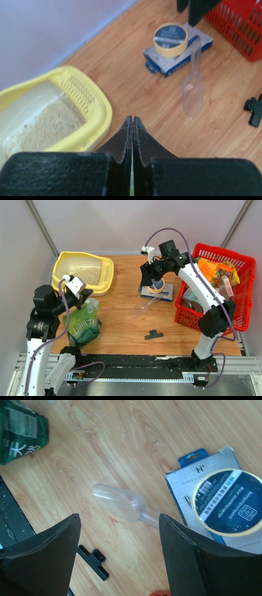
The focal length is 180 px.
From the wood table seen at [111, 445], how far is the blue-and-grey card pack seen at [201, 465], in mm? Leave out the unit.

185

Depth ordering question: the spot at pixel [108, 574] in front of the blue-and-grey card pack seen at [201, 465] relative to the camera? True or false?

False

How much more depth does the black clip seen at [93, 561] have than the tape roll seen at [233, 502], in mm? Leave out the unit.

133

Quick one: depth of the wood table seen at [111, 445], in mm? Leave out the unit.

375

